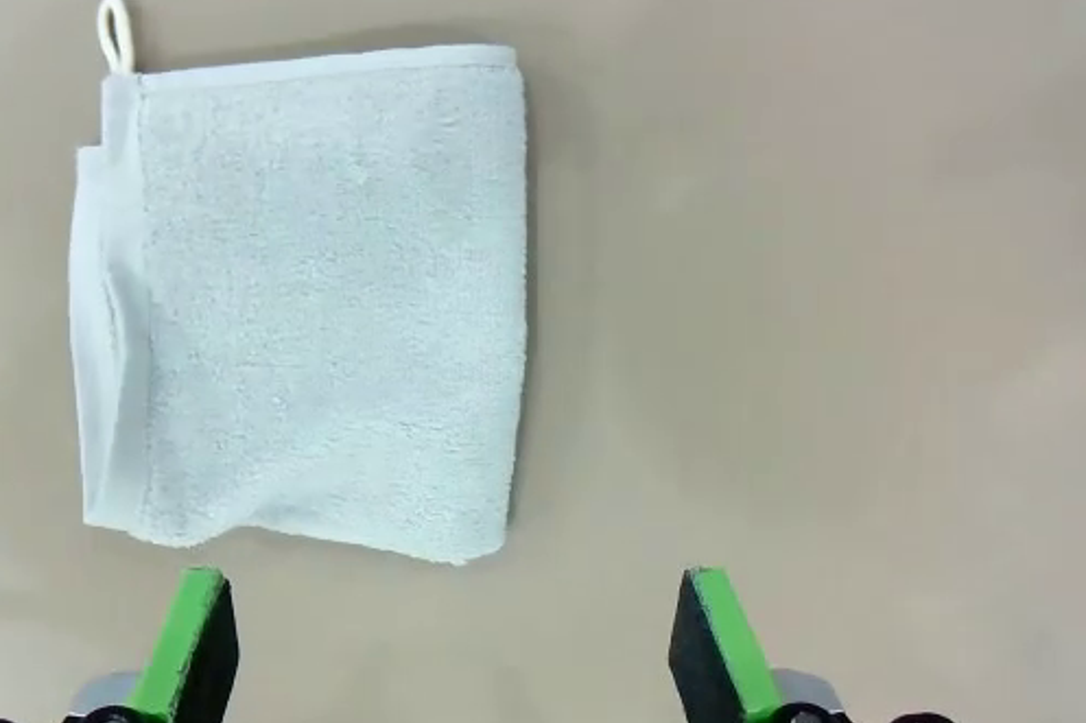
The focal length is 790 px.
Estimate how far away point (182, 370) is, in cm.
32.2
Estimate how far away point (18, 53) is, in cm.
30.5
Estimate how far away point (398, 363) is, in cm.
30.1
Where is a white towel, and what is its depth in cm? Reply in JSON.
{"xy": [298, 243], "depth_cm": 29.8}
